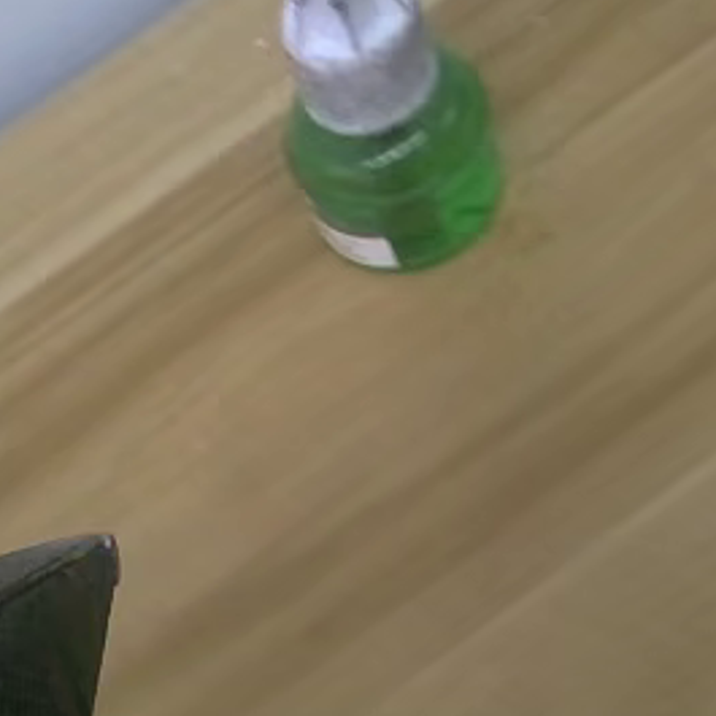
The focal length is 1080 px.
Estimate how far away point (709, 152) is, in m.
0.241
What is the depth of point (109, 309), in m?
0.272
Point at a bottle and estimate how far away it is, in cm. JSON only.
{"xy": [387, 139], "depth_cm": 22.1}
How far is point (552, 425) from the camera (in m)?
0.225
